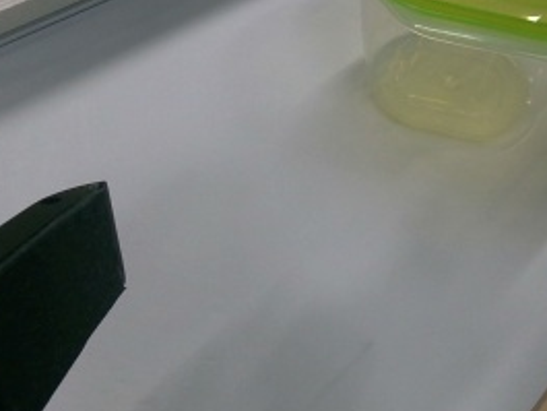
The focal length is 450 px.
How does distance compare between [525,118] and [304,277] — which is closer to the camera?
[304,277]

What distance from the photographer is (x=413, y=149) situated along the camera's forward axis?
17.5 centimetres

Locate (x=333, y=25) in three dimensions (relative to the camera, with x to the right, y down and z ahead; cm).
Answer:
(3.0, -8.8, 21.8)

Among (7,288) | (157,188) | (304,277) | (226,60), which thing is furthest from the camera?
(226,60)

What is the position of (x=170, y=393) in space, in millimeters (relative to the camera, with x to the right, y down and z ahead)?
(-29, 53, 128)

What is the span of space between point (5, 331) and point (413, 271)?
0.118 metres

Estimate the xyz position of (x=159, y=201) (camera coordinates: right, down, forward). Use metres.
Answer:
(-0.040, -0.001, 0.165)

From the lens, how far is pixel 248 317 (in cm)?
14.0

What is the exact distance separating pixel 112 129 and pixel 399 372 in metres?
0.140

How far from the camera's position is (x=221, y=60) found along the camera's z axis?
205mm

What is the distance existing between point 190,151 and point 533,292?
0.132 m

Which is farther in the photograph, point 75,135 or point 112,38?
point 112,38

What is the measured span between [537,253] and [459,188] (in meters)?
0.035

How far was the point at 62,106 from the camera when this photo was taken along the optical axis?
0.192 m

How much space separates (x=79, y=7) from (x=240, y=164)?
122 millimetres

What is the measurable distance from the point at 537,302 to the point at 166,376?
11.8cm

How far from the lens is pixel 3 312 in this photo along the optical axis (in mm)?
63

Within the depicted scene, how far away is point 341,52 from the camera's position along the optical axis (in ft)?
0.679

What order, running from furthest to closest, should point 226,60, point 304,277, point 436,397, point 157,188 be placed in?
point 226,60 > point 157,188 > point 304,277 > point 436,397

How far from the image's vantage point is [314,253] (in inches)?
5.95

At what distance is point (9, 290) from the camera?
64mm

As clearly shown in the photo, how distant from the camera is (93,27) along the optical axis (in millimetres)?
219

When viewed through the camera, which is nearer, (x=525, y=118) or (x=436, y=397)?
(x=436, y=397)
